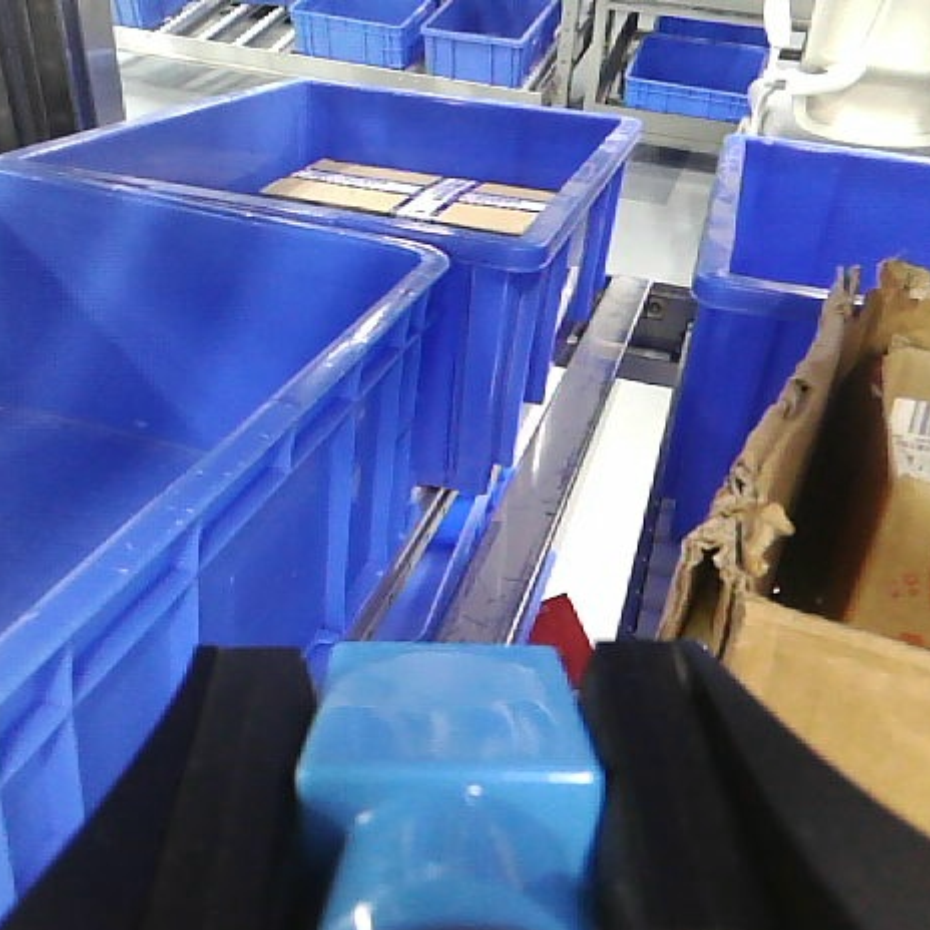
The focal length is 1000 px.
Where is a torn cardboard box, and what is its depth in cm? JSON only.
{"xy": [924, 602], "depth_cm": 34.9}
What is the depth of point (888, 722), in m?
0.230
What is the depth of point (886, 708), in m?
0.229
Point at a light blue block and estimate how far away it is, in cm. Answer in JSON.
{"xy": [445, 770], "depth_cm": 9.2}
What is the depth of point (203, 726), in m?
0.096
